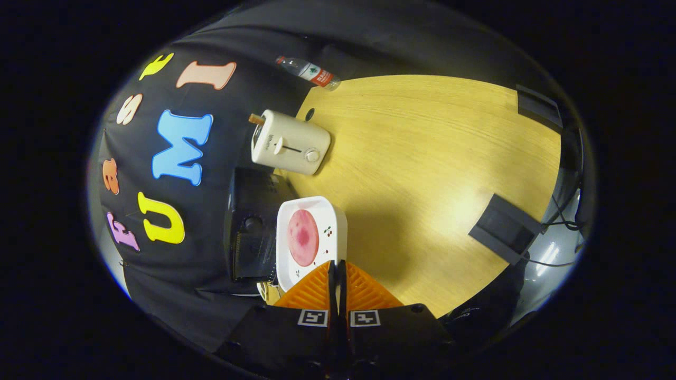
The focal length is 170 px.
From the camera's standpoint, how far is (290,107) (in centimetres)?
65.6

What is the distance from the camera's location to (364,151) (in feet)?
1.069

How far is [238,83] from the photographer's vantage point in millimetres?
469

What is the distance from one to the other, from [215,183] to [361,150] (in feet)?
2.193

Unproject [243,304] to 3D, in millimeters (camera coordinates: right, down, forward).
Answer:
(-541, 698, 596)

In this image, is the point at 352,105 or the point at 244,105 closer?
the point at 352,105

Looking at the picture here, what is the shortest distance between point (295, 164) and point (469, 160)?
32.4 cm

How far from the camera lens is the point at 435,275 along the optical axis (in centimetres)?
15.9

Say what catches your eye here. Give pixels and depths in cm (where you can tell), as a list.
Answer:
- white square plate (334, 221)
- cream pop-up toaster (289, 142): 32.0 cm
- plastic water bottle (309, 71)
- black toaster oven (252, 232): 32.7 cm
- wooden table (422, 159): 21.9 cm

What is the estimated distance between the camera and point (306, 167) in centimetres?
37.2

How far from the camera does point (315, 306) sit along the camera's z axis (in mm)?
75

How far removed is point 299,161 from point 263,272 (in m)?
0.373

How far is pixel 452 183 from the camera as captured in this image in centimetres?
17.4

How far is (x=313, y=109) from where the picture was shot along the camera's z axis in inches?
22.20

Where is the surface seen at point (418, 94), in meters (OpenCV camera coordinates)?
(0.137, -0.205, 0.234)

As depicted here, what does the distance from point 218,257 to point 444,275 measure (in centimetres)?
102.5

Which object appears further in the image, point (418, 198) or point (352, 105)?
point (352, 105)

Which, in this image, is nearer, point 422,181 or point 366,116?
point 422,181
